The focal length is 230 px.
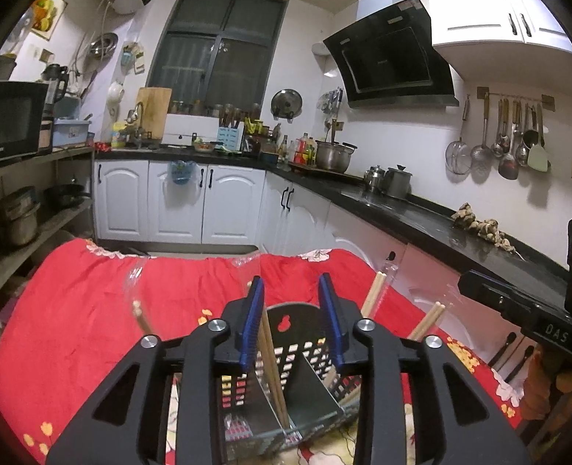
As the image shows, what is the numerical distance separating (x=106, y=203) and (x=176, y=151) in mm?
630

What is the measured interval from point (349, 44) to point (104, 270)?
1.644 metres

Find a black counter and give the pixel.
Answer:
(453, 223)

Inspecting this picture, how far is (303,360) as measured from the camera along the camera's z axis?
0.592 feet

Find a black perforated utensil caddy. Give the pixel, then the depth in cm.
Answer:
[300,359], 18.5 cm

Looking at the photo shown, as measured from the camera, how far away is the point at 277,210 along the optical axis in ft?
4.435

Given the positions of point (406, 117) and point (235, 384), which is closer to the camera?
point (235, 384)

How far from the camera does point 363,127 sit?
143.3 centimetres

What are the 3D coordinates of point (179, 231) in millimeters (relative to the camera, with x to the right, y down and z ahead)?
(-761, -5, 1492)

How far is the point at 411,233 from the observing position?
487 millimetres

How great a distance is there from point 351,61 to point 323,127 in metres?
0.757

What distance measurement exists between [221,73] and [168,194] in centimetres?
130.1

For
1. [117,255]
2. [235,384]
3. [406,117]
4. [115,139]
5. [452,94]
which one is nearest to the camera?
[235,384]

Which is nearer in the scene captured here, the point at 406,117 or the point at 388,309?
the point at 388,309

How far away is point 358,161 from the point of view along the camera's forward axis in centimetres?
148.3

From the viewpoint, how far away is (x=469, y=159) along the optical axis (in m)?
0.725

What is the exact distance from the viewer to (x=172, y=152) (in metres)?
1.315

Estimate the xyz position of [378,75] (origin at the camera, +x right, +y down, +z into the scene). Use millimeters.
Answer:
(555, -947, 1043)

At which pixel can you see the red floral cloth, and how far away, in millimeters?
[104,289], 299 millimeters

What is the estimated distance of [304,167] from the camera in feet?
3.988
